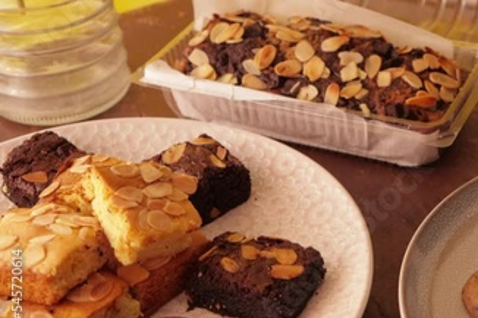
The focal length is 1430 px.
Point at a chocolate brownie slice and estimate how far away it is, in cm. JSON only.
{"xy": [257, 279], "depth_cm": 68.2}
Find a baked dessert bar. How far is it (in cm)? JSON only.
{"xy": [324, 65], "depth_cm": 79.9}
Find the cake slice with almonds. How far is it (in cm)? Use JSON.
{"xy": [142, 208], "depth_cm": 69.6}
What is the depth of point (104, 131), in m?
0.797
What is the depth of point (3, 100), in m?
0.839
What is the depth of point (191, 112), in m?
0.827
